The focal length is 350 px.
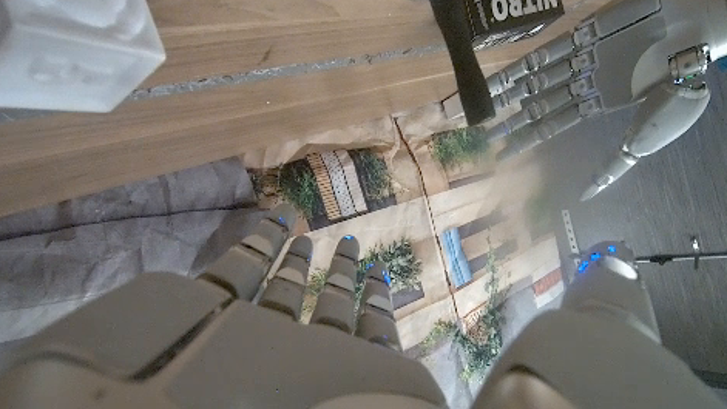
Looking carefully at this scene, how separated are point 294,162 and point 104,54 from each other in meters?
0.465

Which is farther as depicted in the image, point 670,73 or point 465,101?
point 670,73

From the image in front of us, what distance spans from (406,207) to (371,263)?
13.6 cm

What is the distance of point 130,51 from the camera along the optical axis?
14.6 centimetres

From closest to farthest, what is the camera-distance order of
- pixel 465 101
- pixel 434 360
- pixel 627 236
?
pixel 465 101 → pixel 434 360 → pixel 627 236

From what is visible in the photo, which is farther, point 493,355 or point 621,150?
point 493,355

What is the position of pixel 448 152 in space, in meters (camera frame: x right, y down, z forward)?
(0.193, -0.106, 0.801)

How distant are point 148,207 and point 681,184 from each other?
6.329 ft

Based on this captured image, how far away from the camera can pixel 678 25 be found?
0.294 m

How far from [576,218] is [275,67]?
193.8 centimetres

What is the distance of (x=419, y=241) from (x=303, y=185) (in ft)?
0.852

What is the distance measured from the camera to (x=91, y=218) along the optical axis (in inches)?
17.91

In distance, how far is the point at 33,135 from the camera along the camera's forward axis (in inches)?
10.70

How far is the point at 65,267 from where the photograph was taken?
0.428 metres

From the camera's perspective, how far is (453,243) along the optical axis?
0.749 m

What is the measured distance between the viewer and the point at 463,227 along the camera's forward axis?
2.550ft

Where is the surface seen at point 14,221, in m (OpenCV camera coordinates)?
(-0.425, 0.021, 0.416)

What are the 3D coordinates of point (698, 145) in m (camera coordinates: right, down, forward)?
(1.336, -0.208, 1.422)

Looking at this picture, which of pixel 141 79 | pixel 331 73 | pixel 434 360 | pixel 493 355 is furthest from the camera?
pixel 493 355

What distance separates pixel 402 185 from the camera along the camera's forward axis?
0.709m

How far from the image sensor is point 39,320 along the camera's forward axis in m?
0.402

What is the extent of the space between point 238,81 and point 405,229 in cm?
44.3

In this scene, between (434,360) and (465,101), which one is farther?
(434,360)
